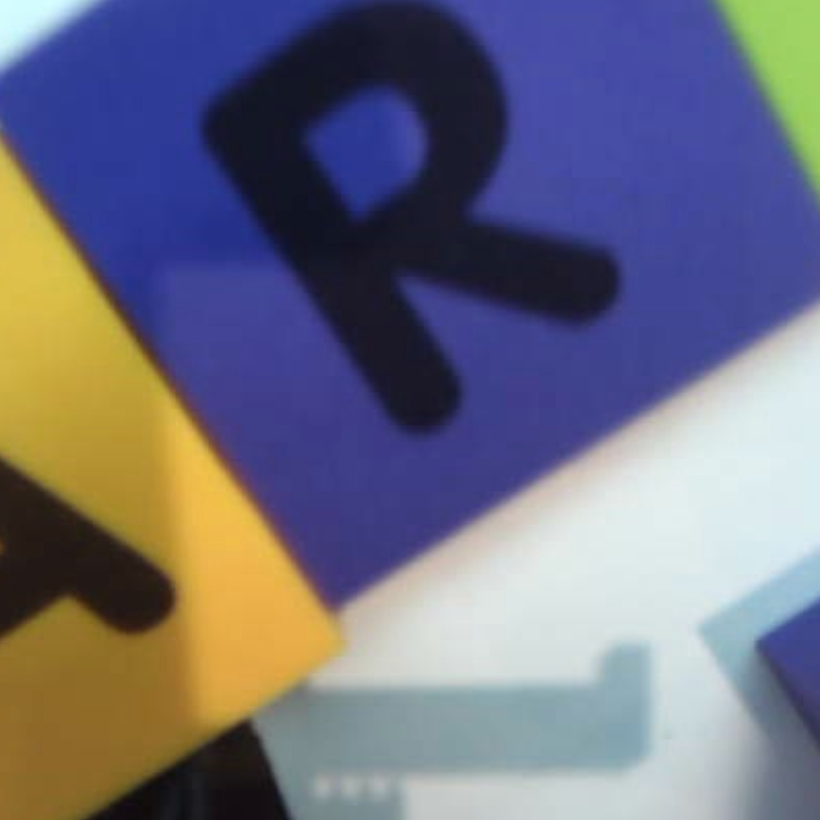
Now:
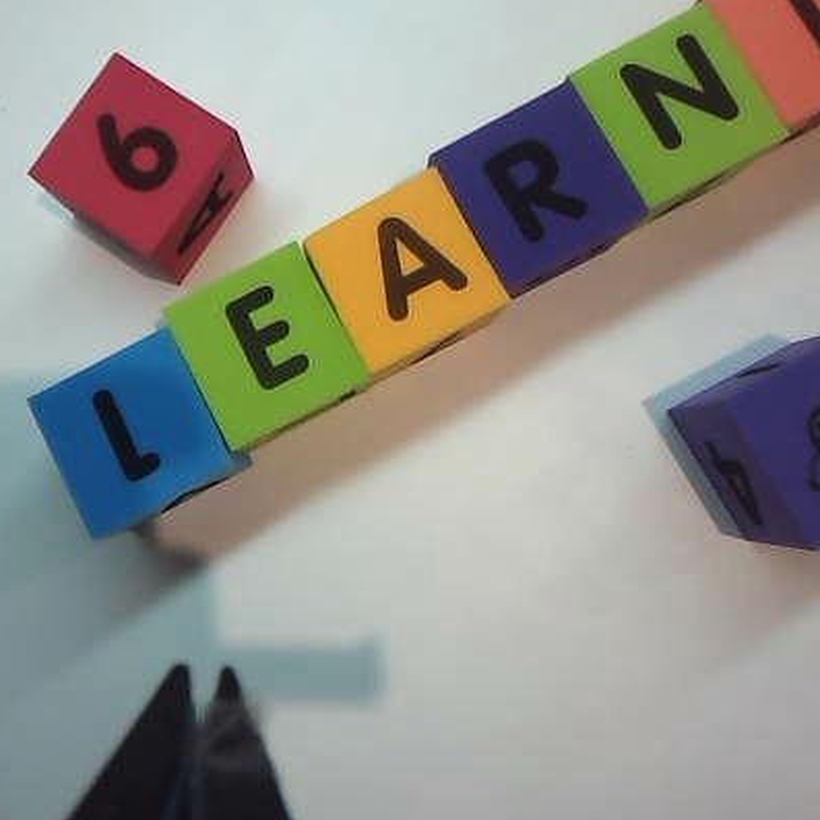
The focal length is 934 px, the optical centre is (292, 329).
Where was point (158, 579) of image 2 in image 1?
out of view
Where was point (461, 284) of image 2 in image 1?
[152, 603]
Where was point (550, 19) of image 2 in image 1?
out of view
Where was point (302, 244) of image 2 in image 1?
out of view
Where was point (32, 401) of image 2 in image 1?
out of view
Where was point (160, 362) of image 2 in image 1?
out of view
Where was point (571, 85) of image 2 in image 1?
out of view
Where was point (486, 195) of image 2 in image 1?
[218, 252]
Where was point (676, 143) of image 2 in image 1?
out of view
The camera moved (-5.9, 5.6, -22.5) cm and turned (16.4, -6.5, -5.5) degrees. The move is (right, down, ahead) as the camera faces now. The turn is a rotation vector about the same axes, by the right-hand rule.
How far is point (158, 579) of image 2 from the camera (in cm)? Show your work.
In image 1: out of view, so can't triangulate
Estimated depth: about 33.8 cm
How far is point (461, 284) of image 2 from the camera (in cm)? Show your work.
In image 1: (152, 603)
Lens distortion: small
With the camera's turn undone = (152, 603) rotated by (-16.4, 6.5, 5.5) degrees = (205, 911)
Parallax in y = 911 - 284 = 627 px
Pixels from centre = 911 - 329 = 582 px
Depth = (focal length * move down - pixels from centre * move ahead) / parallax = (934 * 5.6 - 582 * (-22.5)) / 627 = (5230.4 - (-13095)) / 627 = 18325.4 / 627 = 29.2 cm
